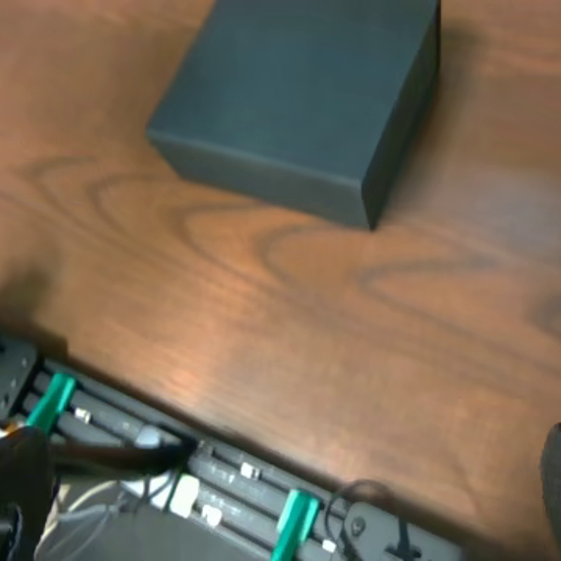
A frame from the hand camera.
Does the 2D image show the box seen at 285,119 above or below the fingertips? above
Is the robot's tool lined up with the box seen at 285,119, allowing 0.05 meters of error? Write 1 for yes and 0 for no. 1
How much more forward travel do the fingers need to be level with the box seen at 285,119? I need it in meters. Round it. around 0.34 meters
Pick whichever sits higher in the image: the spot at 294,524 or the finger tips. the finger tips
